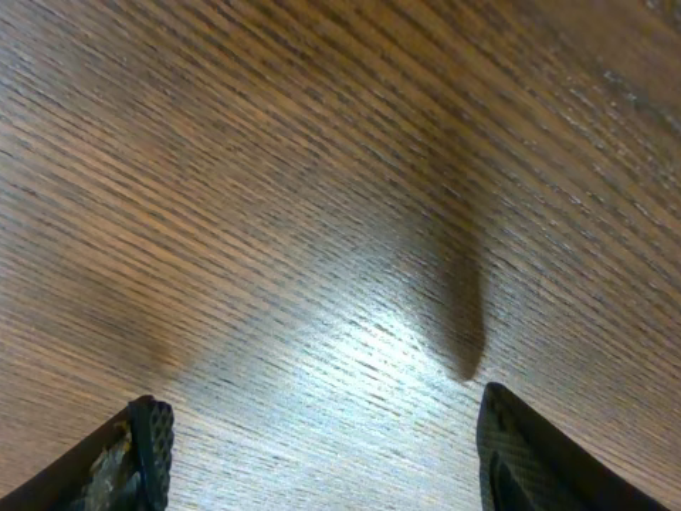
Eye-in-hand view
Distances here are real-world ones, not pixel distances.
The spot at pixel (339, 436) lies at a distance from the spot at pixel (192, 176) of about 7.2 cm.
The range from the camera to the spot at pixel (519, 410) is 7.7 cm.
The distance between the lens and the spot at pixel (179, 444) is 8.4 cm.
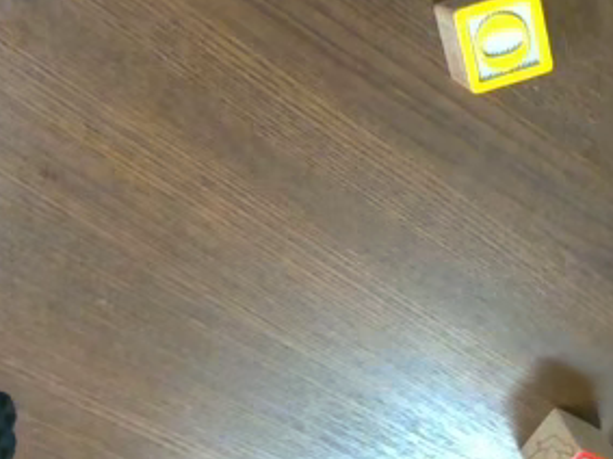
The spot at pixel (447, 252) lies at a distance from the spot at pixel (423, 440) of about 9.4 cm.
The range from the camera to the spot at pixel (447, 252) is 29.3 cm.
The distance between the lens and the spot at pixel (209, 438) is 32.2 cm.
